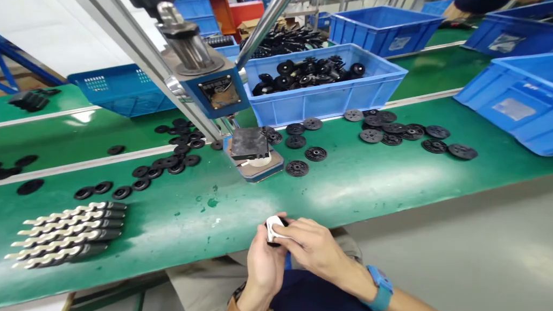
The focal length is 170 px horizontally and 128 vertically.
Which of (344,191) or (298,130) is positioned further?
(298,130)

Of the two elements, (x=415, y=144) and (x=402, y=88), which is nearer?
(x=415, y=144)

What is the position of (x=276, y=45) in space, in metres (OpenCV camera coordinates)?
(0.001, -0.658, 0.711)

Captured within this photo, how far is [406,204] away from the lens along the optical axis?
0.41 meters

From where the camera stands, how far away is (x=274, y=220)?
13.86 inches

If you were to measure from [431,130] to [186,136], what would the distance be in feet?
2.58

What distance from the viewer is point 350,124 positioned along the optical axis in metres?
0.56

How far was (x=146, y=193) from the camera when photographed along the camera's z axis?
0.50m

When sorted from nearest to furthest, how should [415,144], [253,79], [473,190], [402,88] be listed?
1. [473,190]
2. [415,144]
3. [253,79]
4. [402,88]

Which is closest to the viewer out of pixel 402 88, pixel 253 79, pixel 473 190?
pixel 473 190

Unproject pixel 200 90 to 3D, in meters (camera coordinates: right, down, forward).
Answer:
(-0.087, -0.099, 0.188)

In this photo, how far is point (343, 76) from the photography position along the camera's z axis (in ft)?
1.96

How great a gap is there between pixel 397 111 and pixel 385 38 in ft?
1.68

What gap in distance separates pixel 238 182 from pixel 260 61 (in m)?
0.61

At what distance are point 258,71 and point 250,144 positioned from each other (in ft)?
1.68

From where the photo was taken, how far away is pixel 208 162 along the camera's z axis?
0.54 metres

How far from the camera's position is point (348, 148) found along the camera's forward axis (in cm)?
50.9

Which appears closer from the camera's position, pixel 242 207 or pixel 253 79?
pixel 242 207

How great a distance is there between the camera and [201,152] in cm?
56.0

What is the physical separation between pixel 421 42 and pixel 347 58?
0.47 m

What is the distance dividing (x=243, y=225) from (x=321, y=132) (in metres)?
0.41

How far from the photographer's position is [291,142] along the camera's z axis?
0.53 meters

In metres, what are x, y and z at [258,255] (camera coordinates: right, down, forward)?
(-0.029, 0.210, 0.295)
